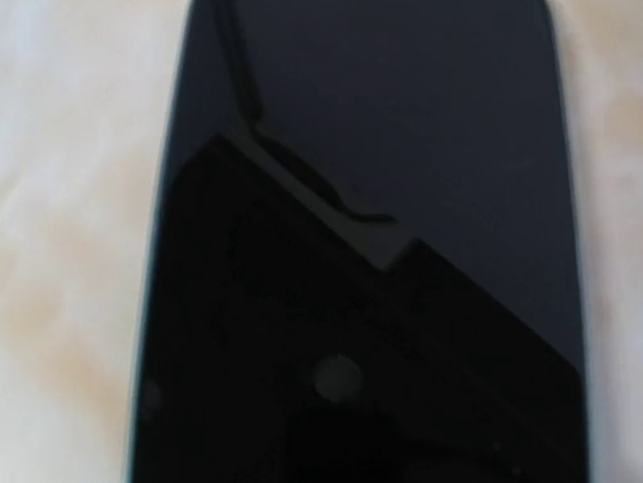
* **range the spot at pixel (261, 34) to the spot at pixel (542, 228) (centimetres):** 6.3
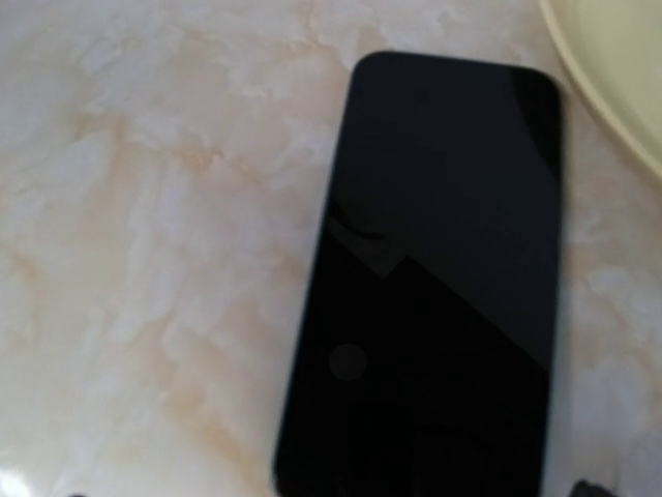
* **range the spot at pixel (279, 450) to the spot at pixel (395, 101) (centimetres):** 11.2
